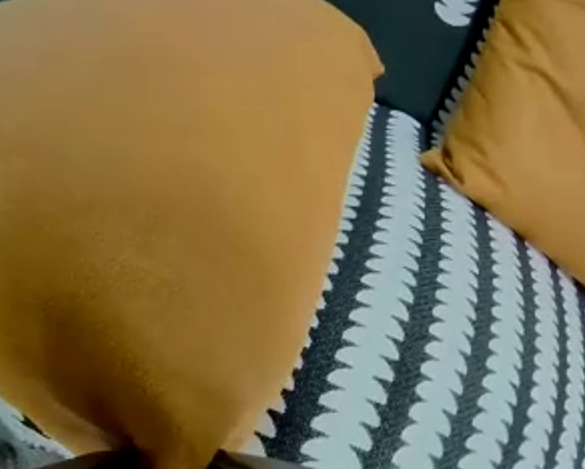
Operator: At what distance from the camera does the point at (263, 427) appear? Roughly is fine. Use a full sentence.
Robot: Looking through the camera, the point at (263, 427) is about 175 mm away.
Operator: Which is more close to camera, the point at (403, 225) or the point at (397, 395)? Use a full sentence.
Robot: Between the point at (397, 395) and the point at (403, 225), the nearer to the camera turns out to be the point at (397, 395).
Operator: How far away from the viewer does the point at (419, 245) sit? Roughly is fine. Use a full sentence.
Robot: Along the camera's viewing axis, the point at (419, 245) is 298 mm out.
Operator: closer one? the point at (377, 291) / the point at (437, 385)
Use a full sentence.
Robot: When the point at (377, 291) and the point at (437, 385) are compared by distance to the camera, the closer is the point at (437, 385).
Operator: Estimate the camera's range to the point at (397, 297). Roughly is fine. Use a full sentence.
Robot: Along the camera's viewing axis, the point at (397, 297) is 259 mm out.
